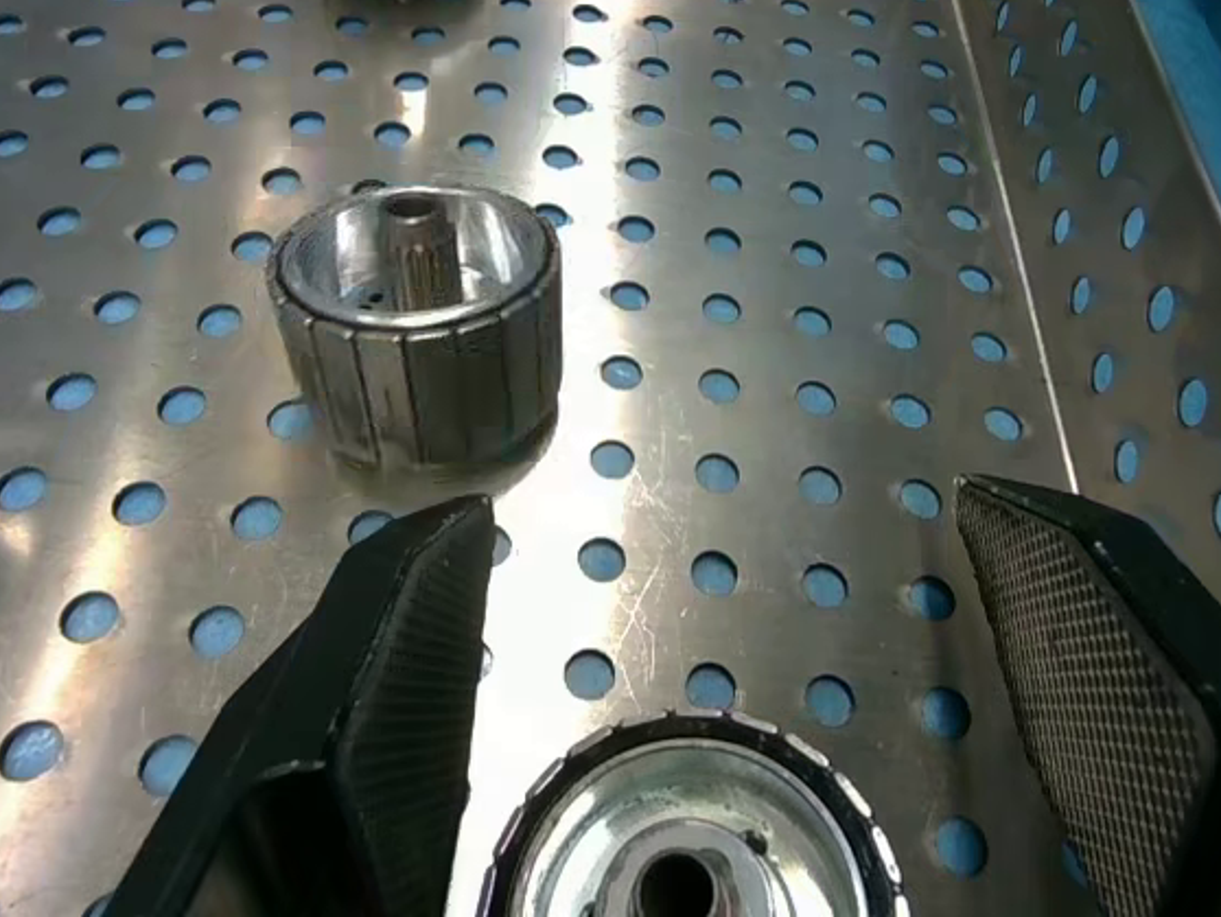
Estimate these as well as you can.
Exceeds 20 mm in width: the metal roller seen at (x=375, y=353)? yes
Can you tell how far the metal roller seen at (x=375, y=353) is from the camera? 123 mm
